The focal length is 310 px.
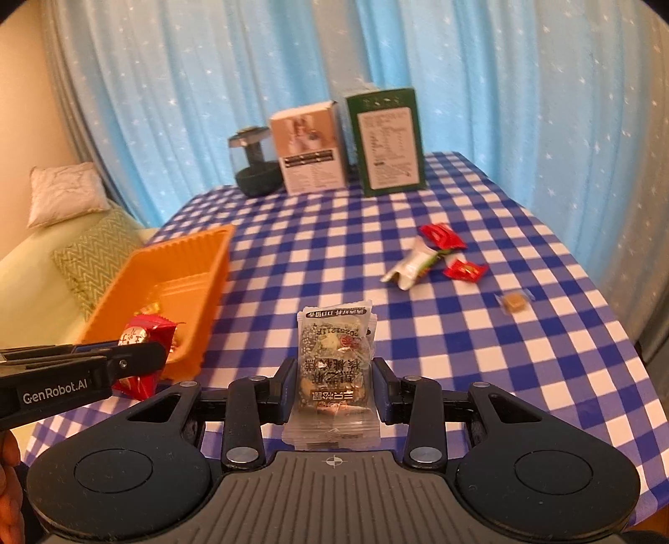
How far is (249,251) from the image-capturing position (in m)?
0.52

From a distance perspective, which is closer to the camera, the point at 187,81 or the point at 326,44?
the point at 326,44

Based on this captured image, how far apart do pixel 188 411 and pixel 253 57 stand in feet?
3.32

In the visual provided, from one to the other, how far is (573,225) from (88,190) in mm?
1950

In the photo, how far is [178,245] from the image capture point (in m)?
0.48

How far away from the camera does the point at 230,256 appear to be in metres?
0.53

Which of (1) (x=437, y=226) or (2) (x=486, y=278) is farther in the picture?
(1) (x=437, y=226)

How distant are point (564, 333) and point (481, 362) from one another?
0.11 meters

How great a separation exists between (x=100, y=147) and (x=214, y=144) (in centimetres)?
73.2

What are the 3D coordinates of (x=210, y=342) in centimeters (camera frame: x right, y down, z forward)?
(-15.7, 6.7, 37.4)

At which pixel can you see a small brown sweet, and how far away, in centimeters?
[512, 302], 31.1 centimeters

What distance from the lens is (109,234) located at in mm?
1111

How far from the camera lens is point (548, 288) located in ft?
1.05

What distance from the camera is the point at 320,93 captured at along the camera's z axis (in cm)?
83.9

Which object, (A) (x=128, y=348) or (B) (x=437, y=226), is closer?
(A) (x=128, y=348)

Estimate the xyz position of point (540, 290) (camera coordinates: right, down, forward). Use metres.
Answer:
(0.253, 0.000, 0.324)

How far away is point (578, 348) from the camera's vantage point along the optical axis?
0.25 m

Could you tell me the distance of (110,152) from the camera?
3.706 ft

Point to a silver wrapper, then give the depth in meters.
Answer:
(408,266), 0.374 meters
